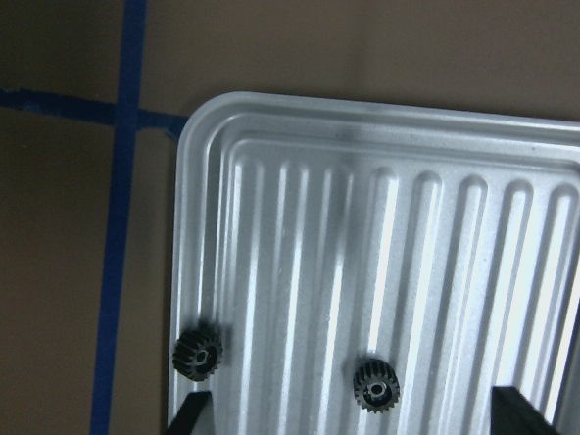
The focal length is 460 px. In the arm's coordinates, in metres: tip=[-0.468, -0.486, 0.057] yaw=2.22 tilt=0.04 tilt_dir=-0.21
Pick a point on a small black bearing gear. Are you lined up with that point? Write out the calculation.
Small black bearing gear: pixel (375, 382)
Where the gripper would land: (344, 335)
Error right in the image: about 0.015 m
Error up in the image: about -0.020 m
Image right, in the arm's axes = (cos(yaw), sin(yaw)) = (cos(2.22), sin(2.22)) = (-0.605, 0.797)
Image up, in the arm's axes = (-sin(yaw), cos(yaw)) = (-0.797, -0.605)
Move = error right * image right + error up * image up = 0.015 * (-0.605, 0.797) + (-0.020) * (-0.797, -0.605) = (0.007, 0.024) m
Goal = tip + move = (-0.468, -0.486) + (0.007, 0.024) = (-0.461, -0.462) m
Distance to move = sqrt(0.007^2 + 0.024^2) = 0.025 m
Lined up (within 0.02 m)? 0.025 >= 0.02, so no
